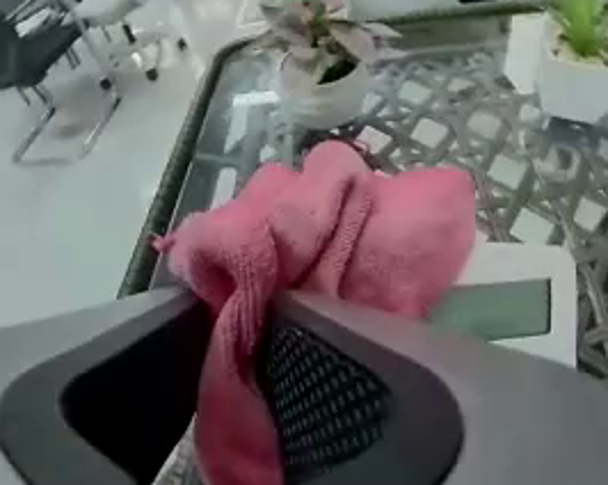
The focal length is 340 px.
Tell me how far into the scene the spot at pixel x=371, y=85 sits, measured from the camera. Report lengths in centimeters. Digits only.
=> 25.7
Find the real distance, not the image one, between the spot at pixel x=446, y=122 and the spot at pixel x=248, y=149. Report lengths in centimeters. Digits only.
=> 14.3
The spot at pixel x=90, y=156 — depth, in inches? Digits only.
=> 50.0
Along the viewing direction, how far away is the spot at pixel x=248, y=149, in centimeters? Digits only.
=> 23.4
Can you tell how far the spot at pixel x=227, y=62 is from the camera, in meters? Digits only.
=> 0.289
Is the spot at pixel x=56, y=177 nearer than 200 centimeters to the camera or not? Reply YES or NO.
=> YES
